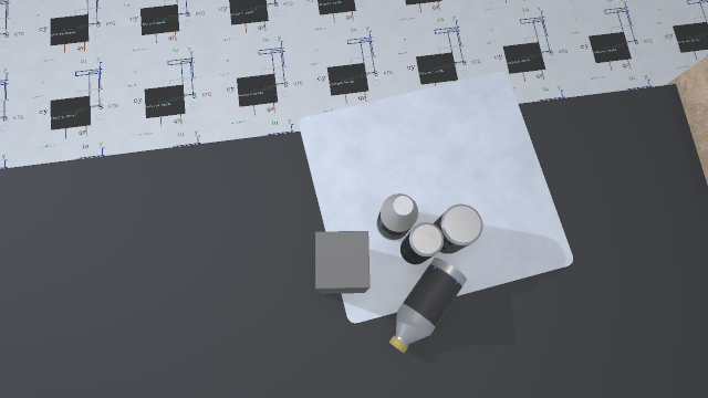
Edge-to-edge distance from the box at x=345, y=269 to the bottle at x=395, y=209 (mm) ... 39
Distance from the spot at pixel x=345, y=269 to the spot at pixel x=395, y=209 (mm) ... 121
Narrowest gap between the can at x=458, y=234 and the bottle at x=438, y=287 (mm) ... 19
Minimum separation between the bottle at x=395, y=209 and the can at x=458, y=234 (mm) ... 36
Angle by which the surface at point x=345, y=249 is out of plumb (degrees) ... 90
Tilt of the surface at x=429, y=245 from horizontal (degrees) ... 1
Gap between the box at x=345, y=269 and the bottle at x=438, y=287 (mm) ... 61
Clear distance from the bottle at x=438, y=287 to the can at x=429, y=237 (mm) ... 7
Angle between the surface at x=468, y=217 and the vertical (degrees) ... 90
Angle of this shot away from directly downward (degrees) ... 13
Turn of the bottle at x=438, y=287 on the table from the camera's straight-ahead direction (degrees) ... 31
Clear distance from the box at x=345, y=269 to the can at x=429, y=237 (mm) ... 65
